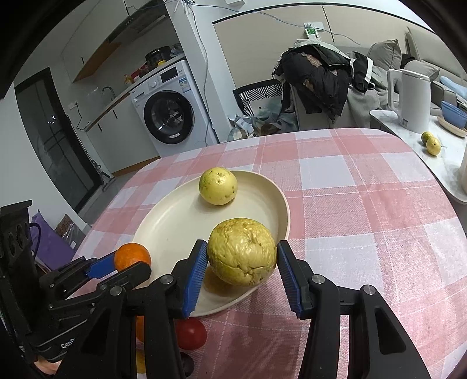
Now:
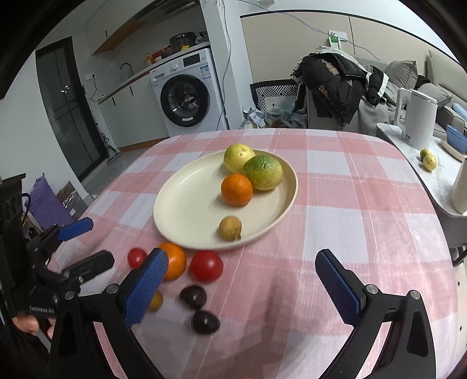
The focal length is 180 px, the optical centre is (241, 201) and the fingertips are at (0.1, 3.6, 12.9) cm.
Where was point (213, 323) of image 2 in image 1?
out of view
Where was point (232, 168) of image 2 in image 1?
[211, 199]
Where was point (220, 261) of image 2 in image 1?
[203, 327]
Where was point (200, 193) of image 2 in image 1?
[178, 232]
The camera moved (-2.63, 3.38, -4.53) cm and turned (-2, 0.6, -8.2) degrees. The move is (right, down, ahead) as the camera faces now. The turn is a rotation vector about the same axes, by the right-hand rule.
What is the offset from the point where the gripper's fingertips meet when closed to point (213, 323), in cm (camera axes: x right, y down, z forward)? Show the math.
Match in image 1: out of view, so can't triangulate
Depth by eye ~ 11.6 cm
Right of the camera ~ -2.2 cm
Down from the camera ~ 9.6 cm
From the fingertips = (right, down, depth) - fingertips = (-2.2, 9.6, 11.6) - (0.1, 3.6, 12.9) = (-2.3, 6.0, -1.3) cm
Between the fingers? no
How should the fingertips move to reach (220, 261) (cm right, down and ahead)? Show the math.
Match in image 1: (203, 327)
Lens distortion: too large to triangulate
Depth by eye ~ 15.8 cm
Right of the camera ~ -1.9 cm
Down from the camera ~ 5.5 cm
From the fingertips = (right, down, depth) - fingertips = (-1.9, 5.5, 15.8) - (0.1, 3.6, 12.9) = (-2.0, 1.9, 2.9) cm
Between the fingers? no
